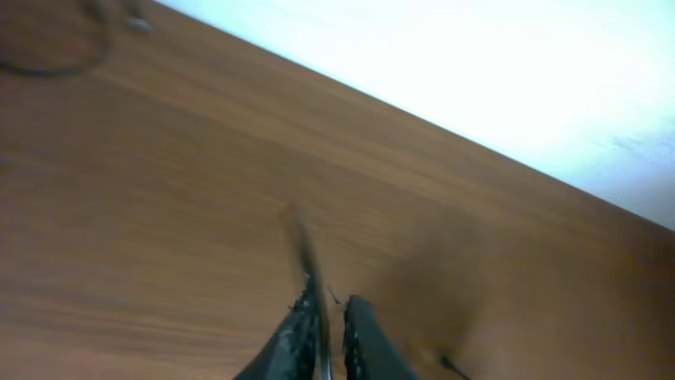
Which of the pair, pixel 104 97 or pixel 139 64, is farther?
pixel 139 64

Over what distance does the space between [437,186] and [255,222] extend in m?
0.300

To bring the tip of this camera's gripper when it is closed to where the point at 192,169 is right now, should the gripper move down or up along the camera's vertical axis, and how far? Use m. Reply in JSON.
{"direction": "up", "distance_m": 0.059}

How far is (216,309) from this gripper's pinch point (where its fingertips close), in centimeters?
31.1

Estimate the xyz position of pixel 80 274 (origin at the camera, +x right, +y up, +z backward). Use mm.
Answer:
(-249, -81, -327)

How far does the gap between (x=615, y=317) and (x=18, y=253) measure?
87.1cm

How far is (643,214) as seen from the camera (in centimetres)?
76.1

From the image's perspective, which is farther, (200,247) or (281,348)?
(200,247)

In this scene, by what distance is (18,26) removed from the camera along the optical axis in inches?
15.40

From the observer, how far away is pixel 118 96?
406 millimetres

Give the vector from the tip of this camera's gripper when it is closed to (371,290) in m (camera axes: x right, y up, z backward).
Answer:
(0.044, -0.095, -0.348)

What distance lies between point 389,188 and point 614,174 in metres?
0.476

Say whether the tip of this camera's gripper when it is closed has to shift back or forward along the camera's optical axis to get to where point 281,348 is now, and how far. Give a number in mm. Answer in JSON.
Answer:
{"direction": "back", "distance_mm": 31}

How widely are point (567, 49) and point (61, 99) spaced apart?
2.029 ft

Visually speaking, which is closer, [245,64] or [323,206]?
[323,206]

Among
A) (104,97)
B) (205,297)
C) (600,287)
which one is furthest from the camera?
(600,287)

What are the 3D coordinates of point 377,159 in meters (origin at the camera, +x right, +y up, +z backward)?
(0.059, 0.048, -0.529)

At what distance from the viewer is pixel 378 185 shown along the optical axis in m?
0.512

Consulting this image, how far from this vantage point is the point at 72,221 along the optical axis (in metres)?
0.341

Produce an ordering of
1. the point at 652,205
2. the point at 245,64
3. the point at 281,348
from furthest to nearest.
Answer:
the point at 652,205, the point at 245,64, the point at 281,348

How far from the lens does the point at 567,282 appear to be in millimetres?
599

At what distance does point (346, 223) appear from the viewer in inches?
18.35

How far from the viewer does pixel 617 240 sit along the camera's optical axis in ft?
2.317

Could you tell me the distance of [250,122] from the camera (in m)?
0.465

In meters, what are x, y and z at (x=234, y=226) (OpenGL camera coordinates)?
(-0.123, -0.042, -0.404)

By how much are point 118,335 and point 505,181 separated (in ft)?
2.049

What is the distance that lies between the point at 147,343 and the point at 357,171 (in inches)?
12.89
